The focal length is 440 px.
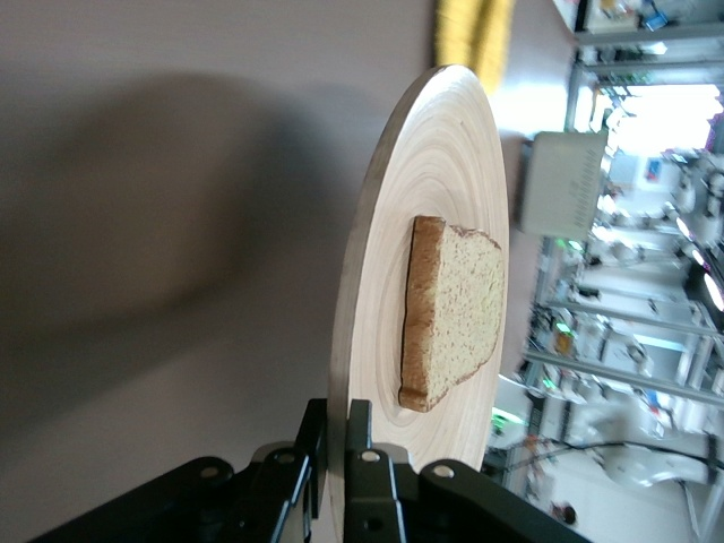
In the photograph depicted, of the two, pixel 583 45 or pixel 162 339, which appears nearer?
pixel 162 339

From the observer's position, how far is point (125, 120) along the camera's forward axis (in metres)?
0.188

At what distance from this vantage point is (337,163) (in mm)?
341

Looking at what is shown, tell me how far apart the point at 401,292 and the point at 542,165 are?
2.917 ft

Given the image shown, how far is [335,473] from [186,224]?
148 millimetres

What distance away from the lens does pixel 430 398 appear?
0.786 feet

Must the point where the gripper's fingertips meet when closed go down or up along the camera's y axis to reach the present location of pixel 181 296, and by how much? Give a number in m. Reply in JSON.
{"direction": "up", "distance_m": 0.051}

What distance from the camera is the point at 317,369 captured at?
0.370m

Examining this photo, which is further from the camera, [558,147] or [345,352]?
[558,147]

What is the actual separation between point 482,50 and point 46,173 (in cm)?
50.0

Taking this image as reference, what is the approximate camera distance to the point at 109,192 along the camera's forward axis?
7.40 inches

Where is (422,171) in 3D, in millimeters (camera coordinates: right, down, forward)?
(29, -53, 223)

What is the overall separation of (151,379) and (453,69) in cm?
21.6

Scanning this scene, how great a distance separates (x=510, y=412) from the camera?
1.147 meters

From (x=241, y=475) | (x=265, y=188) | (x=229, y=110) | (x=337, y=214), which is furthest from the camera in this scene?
(x=337, y=214)

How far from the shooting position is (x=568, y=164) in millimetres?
964

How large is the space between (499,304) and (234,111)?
221mm

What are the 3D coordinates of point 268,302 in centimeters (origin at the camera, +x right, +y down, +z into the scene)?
(-6.6, 1.8, 29.7)

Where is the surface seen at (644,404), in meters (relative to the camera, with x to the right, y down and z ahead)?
(0.714, 0.328, 1.113)

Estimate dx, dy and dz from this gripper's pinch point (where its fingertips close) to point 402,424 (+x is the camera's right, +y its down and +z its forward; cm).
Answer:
(3.1, 2.0, 7.8)

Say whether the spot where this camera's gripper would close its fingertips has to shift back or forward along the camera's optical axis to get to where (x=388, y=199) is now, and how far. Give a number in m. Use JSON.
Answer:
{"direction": "forward", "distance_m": 0.028}

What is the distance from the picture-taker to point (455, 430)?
31.4 cm

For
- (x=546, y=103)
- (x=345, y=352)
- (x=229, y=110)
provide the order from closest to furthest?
(x=345, y=352), (x=229, y=110), (x=546, y=103)

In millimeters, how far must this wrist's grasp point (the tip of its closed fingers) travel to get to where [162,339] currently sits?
117

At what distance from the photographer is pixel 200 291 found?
0.797ft

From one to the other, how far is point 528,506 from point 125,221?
19.1 centimetres

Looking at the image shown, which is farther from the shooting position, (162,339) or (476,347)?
(476,347)
